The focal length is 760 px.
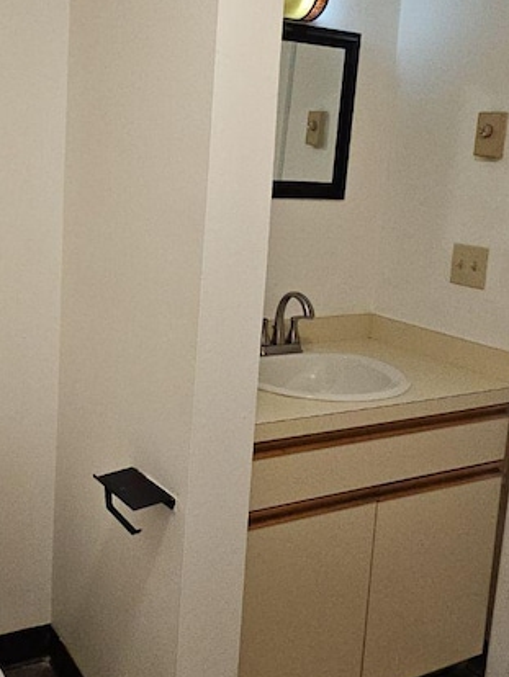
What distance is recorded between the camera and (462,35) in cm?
231

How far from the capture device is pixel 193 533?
1588 mm

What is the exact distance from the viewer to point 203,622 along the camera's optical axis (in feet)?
5.42

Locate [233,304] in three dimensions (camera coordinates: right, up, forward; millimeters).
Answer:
(-45, 69, 1515)

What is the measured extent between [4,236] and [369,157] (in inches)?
48.4

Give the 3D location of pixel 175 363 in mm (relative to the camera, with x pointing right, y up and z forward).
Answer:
(-163, -49, 1561)

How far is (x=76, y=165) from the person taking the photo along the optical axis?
1930mm

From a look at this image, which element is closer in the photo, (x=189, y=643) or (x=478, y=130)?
(x=189, y=643)

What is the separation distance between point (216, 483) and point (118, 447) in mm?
330

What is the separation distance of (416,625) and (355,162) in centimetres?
137

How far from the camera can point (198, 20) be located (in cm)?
140

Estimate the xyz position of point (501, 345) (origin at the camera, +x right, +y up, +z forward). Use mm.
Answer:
(694, -11, 2302)

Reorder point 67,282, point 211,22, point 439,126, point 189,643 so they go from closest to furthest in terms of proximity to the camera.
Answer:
point 211,22 < point 189,643 < point 67,282 < point 439,126

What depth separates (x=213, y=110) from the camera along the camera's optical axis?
54.7 inches

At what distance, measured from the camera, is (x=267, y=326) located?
7.79 ft

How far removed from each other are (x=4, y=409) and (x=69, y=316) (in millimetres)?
313

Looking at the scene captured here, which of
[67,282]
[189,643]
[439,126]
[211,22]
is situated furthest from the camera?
[439,126]

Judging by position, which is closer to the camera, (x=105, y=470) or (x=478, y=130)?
(x=105, y=470)

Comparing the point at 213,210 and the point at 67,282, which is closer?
the point at 213,210

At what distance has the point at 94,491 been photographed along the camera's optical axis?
6.44 feet

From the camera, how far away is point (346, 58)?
2369 millimetres

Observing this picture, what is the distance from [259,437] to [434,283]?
1.01m

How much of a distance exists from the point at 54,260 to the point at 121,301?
0.40 meters
